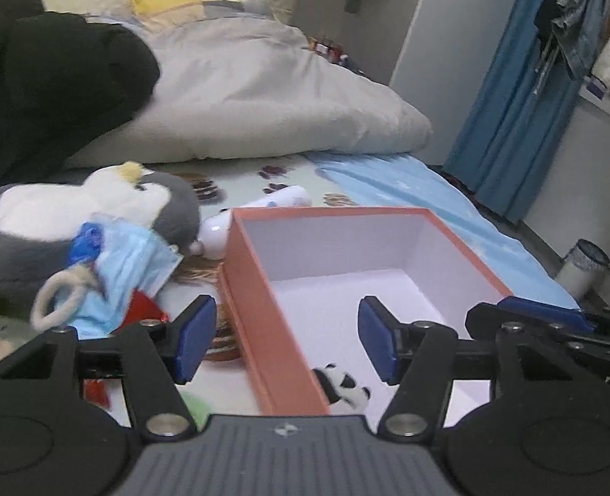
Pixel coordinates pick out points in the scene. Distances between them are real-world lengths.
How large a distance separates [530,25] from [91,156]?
2.352 metres

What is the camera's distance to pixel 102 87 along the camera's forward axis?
1.578ft

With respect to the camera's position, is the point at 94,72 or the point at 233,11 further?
the point at 233,11

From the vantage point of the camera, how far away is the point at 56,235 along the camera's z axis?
1.180ft

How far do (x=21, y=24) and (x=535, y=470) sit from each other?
28.51 inches

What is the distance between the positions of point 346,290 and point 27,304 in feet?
1.362

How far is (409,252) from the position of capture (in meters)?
0.634

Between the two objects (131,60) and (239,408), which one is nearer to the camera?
(239,408)

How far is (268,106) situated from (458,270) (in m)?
0.460

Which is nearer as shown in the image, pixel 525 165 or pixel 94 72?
pixel 94 72

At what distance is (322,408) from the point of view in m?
0.281

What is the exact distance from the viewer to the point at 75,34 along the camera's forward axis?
46.2 cm

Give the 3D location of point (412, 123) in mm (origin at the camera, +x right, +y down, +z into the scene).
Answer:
(303, -342, 1063)

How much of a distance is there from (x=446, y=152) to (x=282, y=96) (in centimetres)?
180.3

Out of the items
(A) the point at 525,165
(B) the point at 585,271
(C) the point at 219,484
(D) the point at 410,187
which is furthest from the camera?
(A) the point at 525,165

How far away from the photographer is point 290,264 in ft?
1.792

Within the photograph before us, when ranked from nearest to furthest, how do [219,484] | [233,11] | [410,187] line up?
[219,484], [410,187], [233,11]

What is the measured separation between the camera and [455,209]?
3.011 feet

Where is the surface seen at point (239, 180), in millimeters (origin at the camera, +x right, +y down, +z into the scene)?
(-120, -123, 733)

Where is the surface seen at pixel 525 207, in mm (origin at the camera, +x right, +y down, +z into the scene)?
(1345, -215, 2198)

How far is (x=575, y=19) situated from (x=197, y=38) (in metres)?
1.303

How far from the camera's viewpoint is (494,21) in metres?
1.865

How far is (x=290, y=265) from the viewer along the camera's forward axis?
54.8cm
